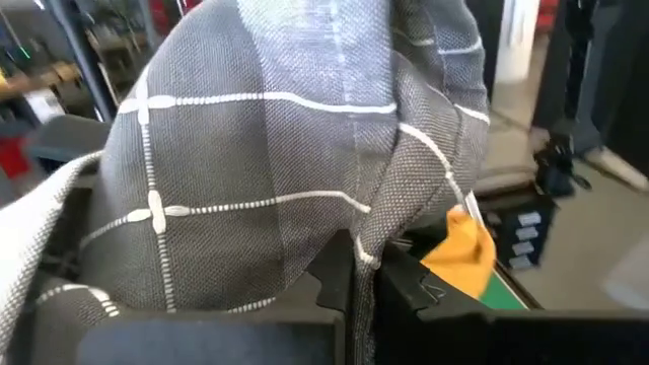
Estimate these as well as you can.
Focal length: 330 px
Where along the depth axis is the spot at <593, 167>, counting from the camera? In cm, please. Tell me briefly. The spot at <593, 167> is at a depth of 234.4 cm.
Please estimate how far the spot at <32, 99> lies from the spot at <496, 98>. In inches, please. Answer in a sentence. The segment joining the spot at <32, 99> and the spot at <496, 98> has a length of 161.8 in.
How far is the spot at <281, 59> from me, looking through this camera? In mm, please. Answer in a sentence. From the viewpoint of this photo, the spot at <281, 59> is 107 mm away.
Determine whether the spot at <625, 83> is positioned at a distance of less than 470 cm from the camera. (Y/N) Y
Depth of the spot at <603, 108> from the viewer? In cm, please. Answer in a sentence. From the viewpoint of this photo, the spot at <603, 108> is 243.4 cm away.
